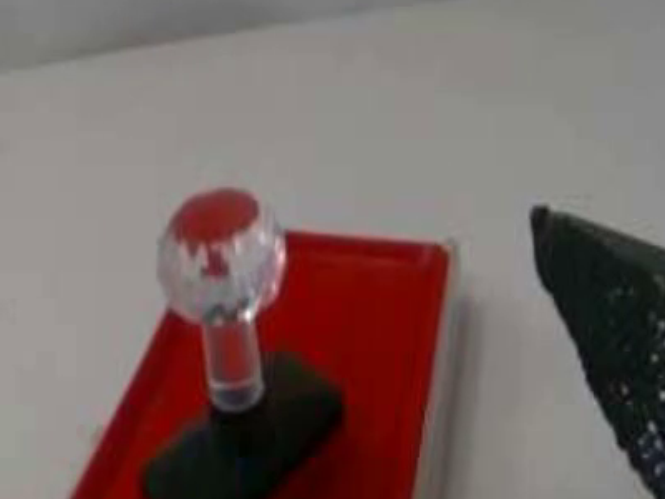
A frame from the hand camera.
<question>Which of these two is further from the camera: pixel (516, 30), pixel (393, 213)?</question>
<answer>pixel (516, 30)</answer>
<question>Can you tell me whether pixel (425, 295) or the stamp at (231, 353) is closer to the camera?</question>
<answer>stamp at (231, 353)</answer>
